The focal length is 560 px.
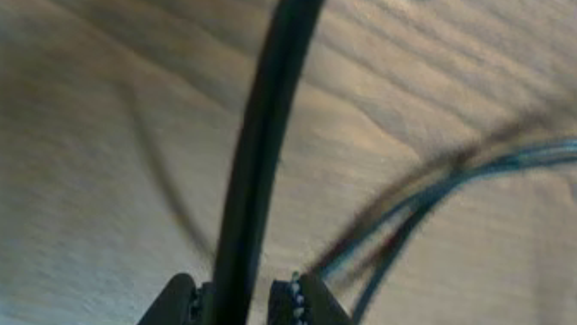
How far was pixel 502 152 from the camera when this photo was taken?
234 millimetres

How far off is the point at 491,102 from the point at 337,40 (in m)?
0.07

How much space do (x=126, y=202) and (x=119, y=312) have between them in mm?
33

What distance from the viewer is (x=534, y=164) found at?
242 mm

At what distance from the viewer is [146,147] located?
0.559ft

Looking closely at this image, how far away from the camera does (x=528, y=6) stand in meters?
0.24

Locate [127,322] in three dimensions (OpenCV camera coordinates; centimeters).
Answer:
(-4.9, 4.8, 17.0)

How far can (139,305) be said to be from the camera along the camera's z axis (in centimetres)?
17.1

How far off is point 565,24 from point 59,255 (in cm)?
22.6

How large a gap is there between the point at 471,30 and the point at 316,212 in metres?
0.10

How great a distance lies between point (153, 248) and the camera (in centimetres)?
17.3

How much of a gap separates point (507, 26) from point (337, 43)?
0.08 meters

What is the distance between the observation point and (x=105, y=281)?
167 millimetres

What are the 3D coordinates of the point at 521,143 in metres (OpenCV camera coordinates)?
(0.096, -0.008, 0.238)

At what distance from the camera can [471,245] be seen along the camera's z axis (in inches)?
8.96

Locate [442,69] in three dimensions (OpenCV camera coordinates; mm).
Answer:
(59, -37, 220)

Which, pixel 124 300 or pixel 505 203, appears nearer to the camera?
pixel 124 300

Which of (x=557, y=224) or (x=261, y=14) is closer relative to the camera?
(x=261, y=14)

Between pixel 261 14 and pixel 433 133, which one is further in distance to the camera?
pixel 433 133

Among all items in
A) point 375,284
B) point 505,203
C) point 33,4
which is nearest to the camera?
point 33,4

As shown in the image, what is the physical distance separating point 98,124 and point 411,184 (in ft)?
0.38

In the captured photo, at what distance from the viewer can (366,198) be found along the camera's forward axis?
206 millimetres

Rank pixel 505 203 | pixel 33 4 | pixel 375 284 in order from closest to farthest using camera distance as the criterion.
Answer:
pixel 33 4 → pixel 375 284 → pixel 505 203
